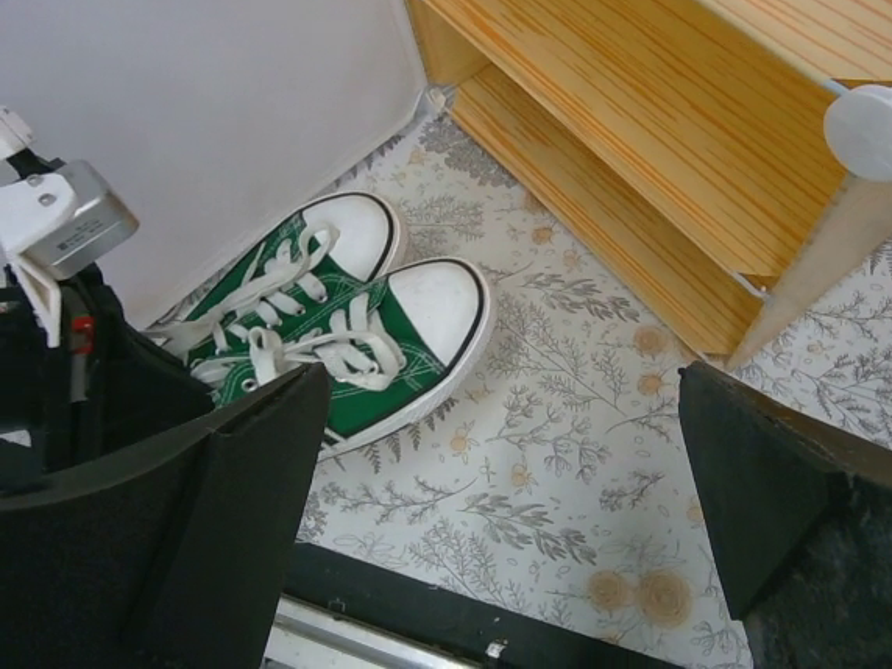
Follow the gripper's pointing line: does it get within 5 centimetres of the white knob at 878,130?
=> Nope.
How far am I from the green sneaker at 396,342, measured at the fingertips?
=> 22.6 centimetres.
How far to go forward till I'm level with the white knob at 878,130?
=> 9.9 centimetres.
